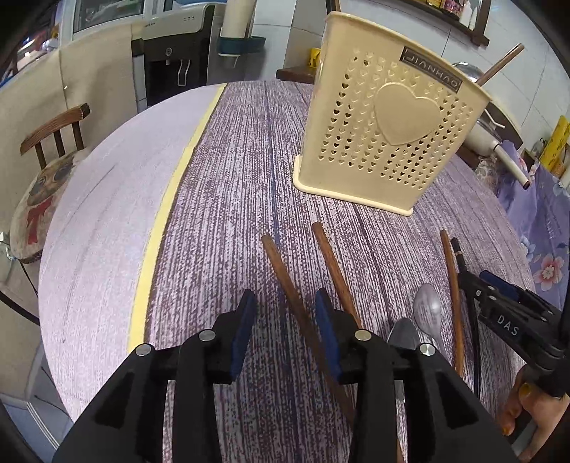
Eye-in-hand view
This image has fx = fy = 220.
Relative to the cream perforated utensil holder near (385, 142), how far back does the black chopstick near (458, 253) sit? Around 3.6 centimeters, I think.
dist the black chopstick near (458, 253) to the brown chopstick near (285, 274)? Straight line: 19.2 centimeters.
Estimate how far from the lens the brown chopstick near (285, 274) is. I'd estimate 14.4 centimeters.
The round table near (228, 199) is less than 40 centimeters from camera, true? Yes
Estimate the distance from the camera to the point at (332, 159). I'd say 17.0 centimeters.
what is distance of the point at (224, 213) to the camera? It's about 16.5 centimeters away.
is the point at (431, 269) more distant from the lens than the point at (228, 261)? Yes
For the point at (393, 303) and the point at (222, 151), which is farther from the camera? I think the point at (222, 151).
